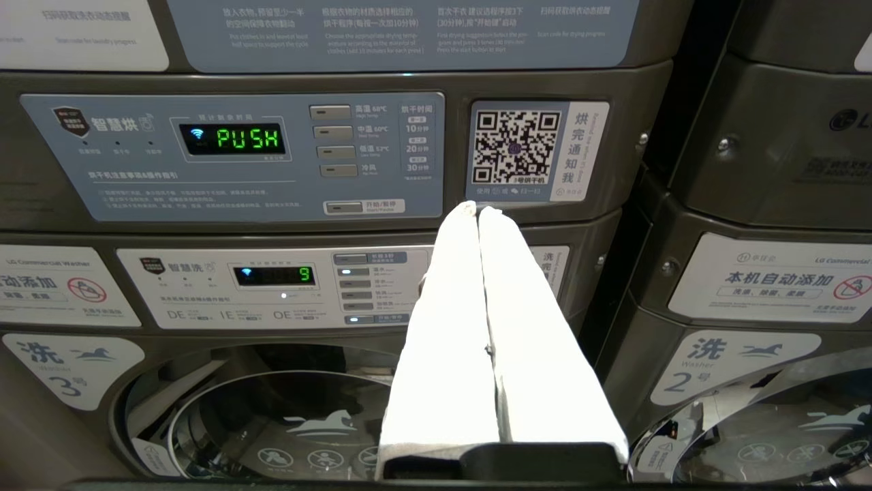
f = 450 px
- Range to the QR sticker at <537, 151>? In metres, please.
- 0.343 m
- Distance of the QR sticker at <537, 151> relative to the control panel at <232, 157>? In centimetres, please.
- 22.8 cm
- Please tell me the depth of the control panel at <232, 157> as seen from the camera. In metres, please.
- 0.325 m
